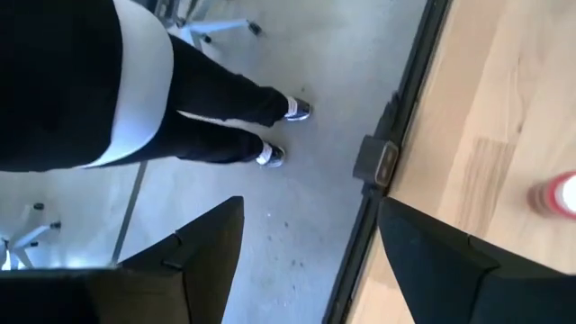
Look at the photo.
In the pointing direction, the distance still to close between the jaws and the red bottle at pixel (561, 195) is 7 centimeters.
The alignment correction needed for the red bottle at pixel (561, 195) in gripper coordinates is 17 centimeters right and 3 centimeters down.
